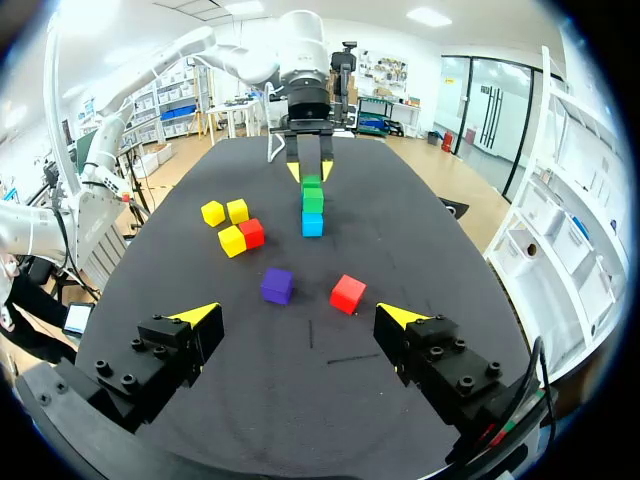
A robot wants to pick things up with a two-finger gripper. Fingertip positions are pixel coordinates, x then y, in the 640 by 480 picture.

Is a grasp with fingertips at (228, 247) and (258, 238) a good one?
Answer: No

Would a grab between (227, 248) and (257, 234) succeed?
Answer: No

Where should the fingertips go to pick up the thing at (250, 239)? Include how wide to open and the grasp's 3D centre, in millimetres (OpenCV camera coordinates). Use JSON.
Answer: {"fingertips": [[219, 251], [267, 234]], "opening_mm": 79, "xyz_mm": [-95, 15, 308]}

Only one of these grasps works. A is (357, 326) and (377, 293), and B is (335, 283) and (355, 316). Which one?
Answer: B

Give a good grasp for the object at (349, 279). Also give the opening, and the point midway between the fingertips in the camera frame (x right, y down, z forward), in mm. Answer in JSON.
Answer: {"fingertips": [[327, 288], [366, 308]], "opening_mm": 52, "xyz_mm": [47, 77, 238]}

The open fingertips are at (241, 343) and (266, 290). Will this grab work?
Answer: No

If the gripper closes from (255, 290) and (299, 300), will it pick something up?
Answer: Yes

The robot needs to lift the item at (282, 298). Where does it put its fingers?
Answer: [[258, 286], [299, 295]]

